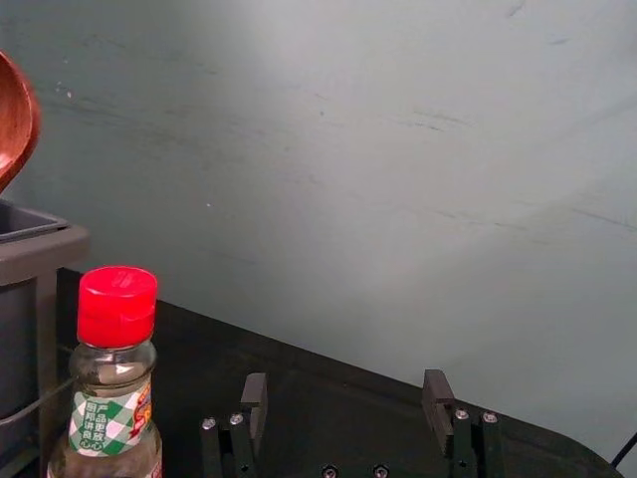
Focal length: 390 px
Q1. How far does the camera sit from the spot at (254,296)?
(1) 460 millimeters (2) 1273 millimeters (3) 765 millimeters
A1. 3

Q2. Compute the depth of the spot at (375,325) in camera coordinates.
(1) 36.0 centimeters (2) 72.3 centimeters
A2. 2

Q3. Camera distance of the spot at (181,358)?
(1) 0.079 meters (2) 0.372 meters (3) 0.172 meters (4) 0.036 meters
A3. 2

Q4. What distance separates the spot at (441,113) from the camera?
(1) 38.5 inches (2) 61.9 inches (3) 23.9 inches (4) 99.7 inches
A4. 3

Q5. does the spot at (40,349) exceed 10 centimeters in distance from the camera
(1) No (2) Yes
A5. 2

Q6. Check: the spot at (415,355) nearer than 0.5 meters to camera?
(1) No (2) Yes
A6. 1

